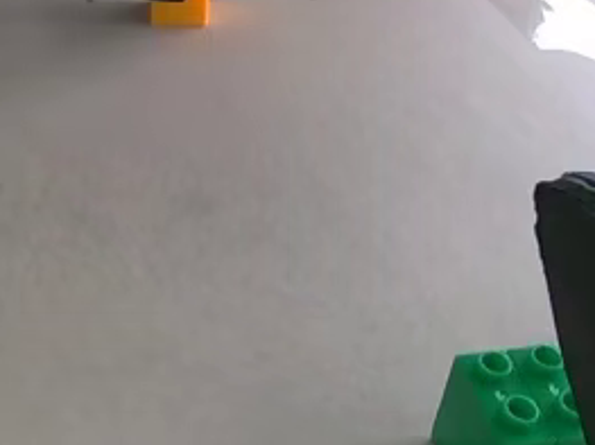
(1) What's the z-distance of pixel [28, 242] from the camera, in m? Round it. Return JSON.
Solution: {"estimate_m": 0.33}
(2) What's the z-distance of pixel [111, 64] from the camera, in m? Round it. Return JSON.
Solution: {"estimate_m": 0.43}
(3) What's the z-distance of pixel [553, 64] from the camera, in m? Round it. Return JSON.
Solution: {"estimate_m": 0.49}
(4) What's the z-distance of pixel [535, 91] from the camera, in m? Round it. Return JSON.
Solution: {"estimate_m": 0.46}
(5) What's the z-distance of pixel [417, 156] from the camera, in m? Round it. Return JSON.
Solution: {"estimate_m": 0.41}
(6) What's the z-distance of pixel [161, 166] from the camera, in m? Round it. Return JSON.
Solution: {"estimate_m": 0.38}
